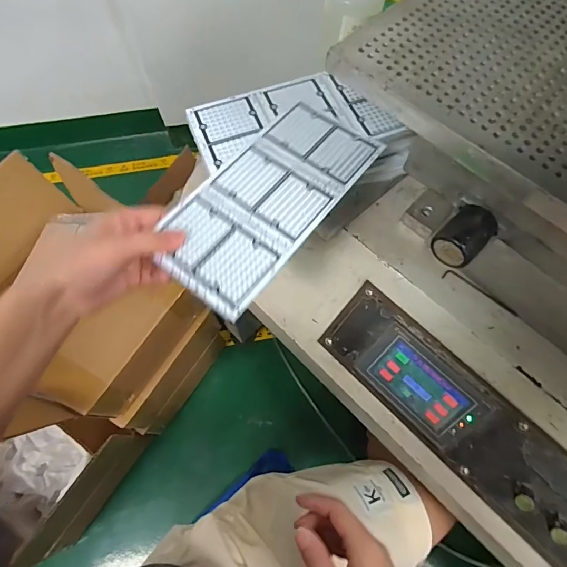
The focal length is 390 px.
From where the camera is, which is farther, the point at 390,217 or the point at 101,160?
the point at 101,160

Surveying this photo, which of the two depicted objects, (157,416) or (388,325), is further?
(157,416)

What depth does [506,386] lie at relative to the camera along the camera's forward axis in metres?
0.409

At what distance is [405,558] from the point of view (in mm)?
515

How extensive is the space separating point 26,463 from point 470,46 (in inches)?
43.81

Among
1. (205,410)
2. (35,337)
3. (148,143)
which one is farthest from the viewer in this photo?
(148,143)

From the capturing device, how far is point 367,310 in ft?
1.528

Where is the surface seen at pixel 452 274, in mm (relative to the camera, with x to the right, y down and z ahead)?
(193, -12, 440)

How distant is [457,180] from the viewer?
303mm

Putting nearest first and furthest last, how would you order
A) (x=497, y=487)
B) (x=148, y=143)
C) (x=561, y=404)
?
(x=561, y=404) → (x=497, y=487) → (x=148, y=143)

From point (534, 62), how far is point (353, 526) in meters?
0.428

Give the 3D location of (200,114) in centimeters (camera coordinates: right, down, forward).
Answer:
(-9.1, -18.7, 41.3)

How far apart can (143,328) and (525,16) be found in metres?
0.672

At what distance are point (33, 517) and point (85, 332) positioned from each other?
2.020 feet

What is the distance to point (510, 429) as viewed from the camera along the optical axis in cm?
41.5

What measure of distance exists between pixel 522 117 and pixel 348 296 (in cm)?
25.9

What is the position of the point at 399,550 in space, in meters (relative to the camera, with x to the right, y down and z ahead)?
(0.148, 0.339, 0.513)

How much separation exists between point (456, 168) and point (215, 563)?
48.7 cm

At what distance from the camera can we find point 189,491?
39.91 inches

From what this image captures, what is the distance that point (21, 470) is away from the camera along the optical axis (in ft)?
2.938

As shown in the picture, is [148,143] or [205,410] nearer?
[205,410]

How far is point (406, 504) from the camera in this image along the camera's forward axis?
1.746 feet

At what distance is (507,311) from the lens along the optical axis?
0.425m
